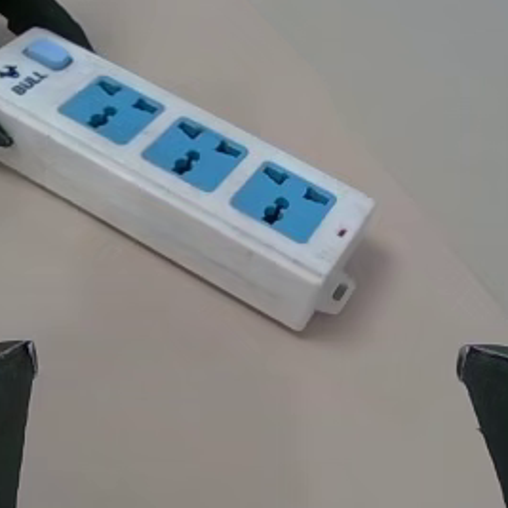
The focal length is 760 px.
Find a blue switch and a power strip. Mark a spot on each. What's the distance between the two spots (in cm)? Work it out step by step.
Blue switch: pixel (44, 52), depth ≈ 33.2 cm
Power strip: pixel (261, 223), depth ≈ 29.4 cm
Offset across the image ≈ 12.1 cm
Depth offset = 33.2 − 29.4 = 3.8 cm
Distance = √(offset across the image² + depth offset²) = √(12.1² + 3.8²) = 12.7 cm
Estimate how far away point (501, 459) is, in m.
0.095
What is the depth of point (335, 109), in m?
0.395
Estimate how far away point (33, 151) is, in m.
0.317
